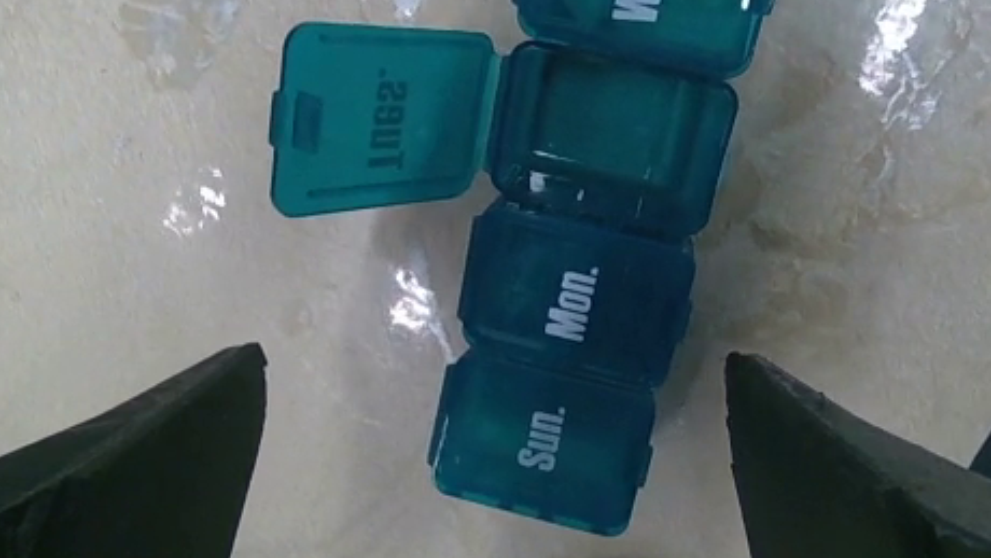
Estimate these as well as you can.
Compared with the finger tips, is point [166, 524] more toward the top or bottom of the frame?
bottom
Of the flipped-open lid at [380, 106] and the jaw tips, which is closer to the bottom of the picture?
the jaw tips
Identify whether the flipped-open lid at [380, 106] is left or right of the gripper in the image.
left
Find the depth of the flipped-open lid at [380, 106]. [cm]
12.4
